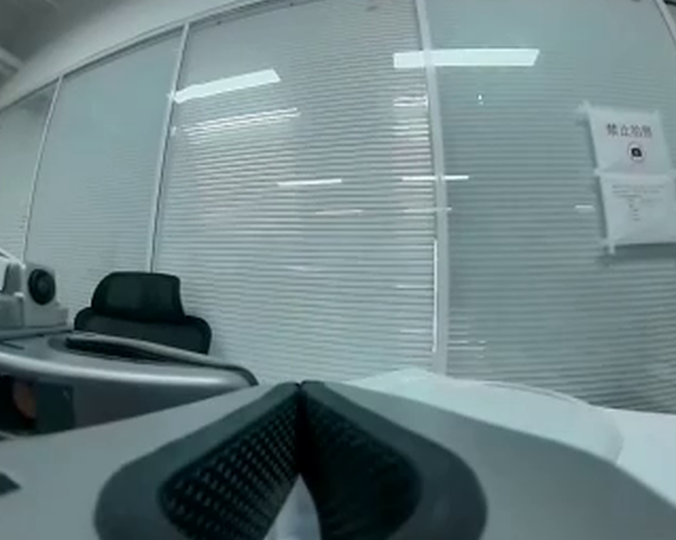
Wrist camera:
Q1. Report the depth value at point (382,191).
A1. I'd say 975 mm.

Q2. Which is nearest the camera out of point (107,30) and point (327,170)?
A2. The closer one is point (327,170).

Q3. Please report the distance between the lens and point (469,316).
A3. It's 917 mm away.

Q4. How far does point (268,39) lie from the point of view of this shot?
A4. 1089 mm from the camera.

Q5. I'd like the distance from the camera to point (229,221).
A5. Point (229,221) sits about 1078 mm away.

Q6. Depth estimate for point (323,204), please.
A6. The depth is 1012 mm.

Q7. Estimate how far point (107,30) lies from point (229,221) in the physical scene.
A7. I get 1630 mm.

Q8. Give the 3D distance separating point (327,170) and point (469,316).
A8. Close to 629 mm.

